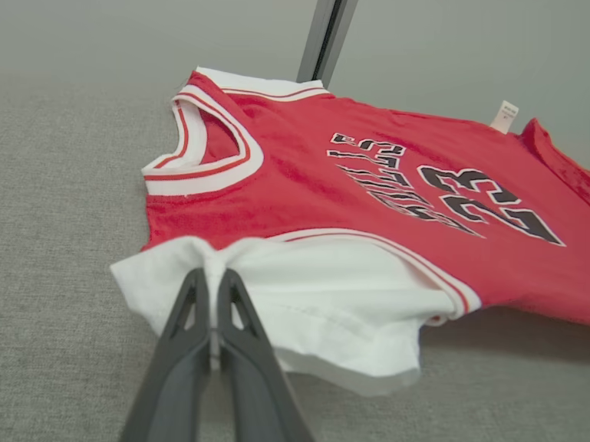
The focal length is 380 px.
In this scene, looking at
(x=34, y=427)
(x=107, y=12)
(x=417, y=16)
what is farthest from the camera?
(x=417, y=16)

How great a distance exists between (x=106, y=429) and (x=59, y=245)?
10.8 centimetres

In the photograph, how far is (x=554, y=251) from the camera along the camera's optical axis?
293mm

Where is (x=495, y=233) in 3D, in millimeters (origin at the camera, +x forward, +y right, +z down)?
(285, 137, 9)

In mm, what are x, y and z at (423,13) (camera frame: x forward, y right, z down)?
(734, 225, -367)

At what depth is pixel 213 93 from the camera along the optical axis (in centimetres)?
33.1

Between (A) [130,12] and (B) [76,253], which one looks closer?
(B) [76,253]

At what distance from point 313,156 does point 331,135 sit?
0.06 m

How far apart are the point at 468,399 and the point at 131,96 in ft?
1.21

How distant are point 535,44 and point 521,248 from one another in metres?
0.70

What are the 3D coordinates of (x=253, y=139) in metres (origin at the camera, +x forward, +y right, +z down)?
(0.296, -0.032, -0.064)

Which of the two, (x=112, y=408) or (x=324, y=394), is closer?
(x=112, y=408)

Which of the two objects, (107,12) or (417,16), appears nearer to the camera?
(107,12)

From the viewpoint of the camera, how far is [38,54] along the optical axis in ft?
2.09

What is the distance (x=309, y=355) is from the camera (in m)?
0.11

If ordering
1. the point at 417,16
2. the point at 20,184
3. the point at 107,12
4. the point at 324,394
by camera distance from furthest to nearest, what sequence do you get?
the point at 417,16
the point at 107,12
the point at 20,184
the point at 324,394

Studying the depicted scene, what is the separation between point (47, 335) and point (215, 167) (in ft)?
0.48

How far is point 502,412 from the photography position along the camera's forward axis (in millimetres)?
201

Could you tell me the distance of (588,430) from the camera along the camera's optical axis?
209 millimetres

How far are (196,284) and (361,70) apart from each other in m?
0.77

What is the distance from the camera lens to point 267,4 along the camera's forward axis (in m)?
0.68

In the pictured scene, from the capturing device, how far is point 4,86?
0.33 meters

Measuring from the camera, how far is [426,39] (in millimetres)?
767
